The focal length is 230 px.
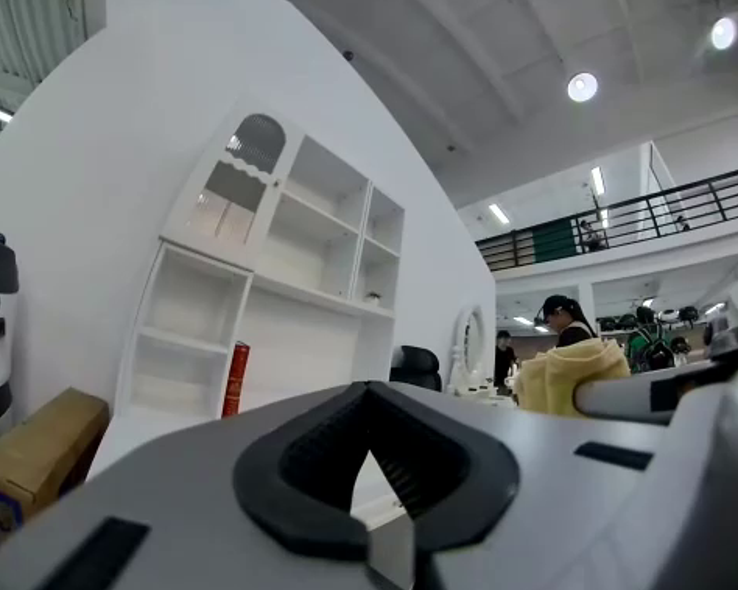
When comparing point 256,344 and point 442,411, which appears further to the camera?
point 256,344

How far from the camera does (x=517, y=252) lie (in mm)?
4209

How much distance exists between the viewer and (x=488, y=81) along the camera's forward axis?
2.83m

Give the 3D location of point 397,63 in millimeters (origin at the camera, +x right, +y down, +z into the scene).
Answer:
(519, -3829, 2782)

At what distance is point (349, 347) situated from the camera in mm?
1256

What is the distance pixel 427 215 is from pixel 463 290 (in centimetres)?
76.9

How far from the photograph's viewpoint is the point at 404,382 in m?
1.39

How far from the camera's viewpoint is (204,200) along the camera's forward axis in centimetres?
59.7

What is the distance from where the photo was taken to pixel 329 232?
3.439 ft

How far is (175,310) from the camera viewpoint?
2.321 ft

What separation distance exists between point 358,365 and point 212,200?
1.00 m

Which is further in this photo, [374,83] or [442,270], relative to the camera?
[374,83]

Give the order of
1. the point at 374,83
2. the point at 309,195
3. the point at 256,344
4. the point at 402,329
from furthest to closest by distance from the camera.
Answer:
1. the point at 374,83
2. the point at 402,329
3. the point at 309,195
4. the point at 256,344

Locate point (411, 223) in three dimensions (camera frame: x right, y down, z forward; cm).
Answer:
(32.6, -53.6, 169.4)

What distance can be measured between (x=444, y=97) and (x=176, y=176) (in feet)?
15.15

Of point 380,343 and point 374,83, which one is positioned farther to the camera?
point 374,83

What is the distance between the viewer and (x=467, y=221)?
516.9 centimetres

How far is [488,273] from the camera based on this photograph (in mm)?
2581

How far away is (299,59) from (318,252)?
1.42m

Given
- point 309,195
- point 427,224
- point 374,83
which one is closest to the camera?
point 309,195

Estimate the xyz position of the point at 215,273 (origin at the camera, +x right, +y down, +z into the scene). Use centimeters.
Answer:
(-53.4, -6.4, 72.6)

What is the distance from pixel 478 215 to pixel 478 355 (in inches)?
163.12

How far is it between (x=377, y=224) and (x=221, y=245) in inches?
37.66
